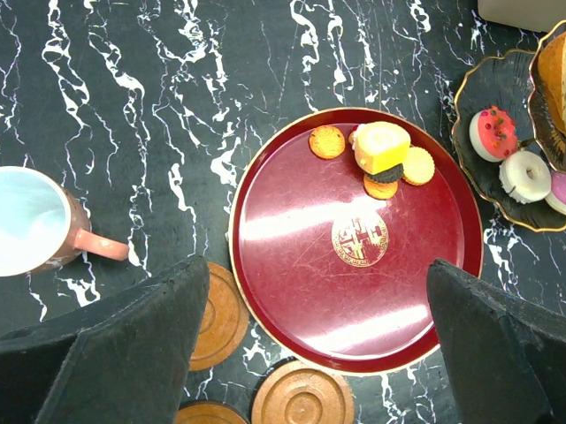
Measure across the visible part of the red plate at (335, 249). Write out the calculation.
Real span ≈ 29.9 cm
Opposite edges: (288, 348), (417, 128)
Span in pixels = √((417 - 288)² + (348 - 128)²) = 255 px
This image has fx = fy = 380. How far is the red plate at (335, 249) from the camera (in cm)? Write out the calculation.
Depth = focal length × real span / span in pixels = 380 × 29.9 / 255 = 44.6 cm
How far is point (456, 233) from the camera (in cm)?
48.5
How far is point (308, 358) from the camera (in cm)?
39.7
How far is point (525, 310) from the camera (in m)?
0.09
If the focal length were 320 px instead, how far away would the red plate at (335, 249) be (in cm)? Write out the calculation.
Depth = focal length × real span / span in pixels = 320 × 29.9 / 255 = 37.5 cm
